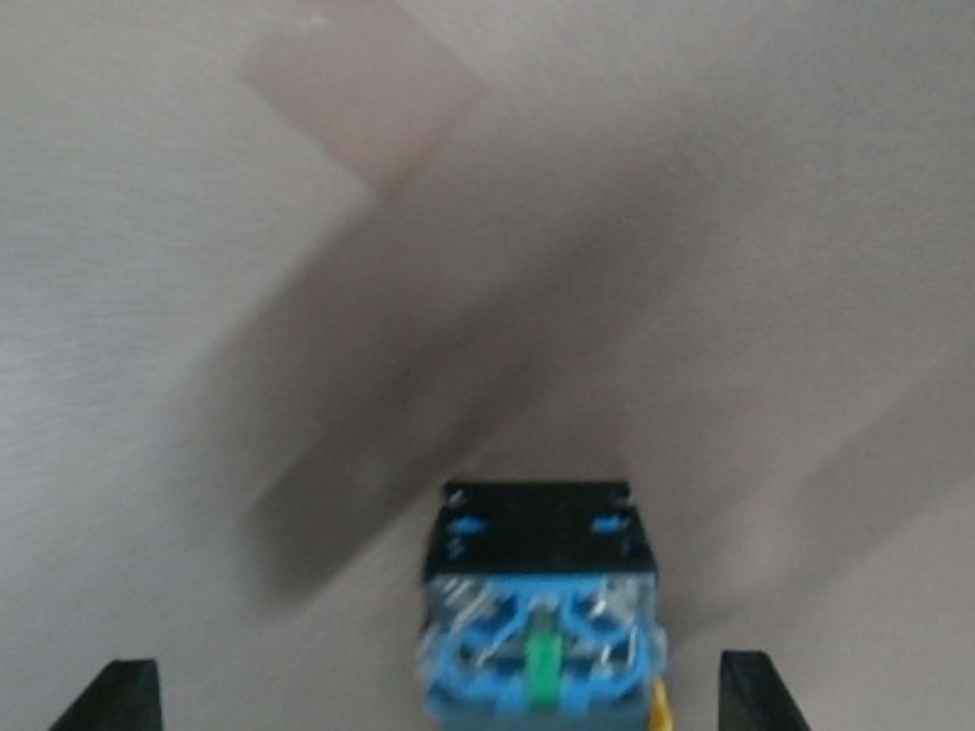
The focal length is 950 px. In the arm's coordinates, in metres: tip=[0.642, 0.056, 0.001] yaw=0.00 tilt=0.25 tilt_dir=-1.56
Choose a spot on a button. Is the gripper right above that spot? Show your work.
Button: pixel (543, 663)
Going straight down, the gripper lands at: (446, 676)
Offset right in the image ~ 0.016 m
Offset up in the image ~ 0.019 m
Image right, in the arm's axes = (cos(yaw), sin(yaw)) = (cos(0.00), sin(0.00)) = (1.000, 0.000)
Image up, in the arm's axes = (-sin(yaw), cos(yaw)) = (0.000, 1.000)
Move = offset right * image right + offset up * image up = 0.016 * (1.000, 0.000) + 0.019 * (0.000, 1.000) = (0.016, 0.019) m
Goal = tip + move = (0.642, 0.056) + (0.016, 0.019) = (0.658, 0.075) m
Length of the move = sqrt(0.016**2 + 0.019**2) = 0.025 m
Lined up (within 0.02 m)? 0.025 >= 0.02, so no
